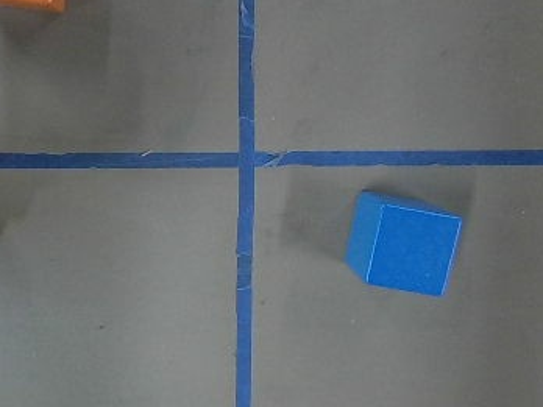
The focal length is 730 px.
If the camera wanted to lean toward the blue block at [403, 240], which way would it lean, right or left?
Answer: right
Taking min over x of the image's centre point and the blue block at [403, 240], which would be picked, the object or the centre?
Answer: the centre
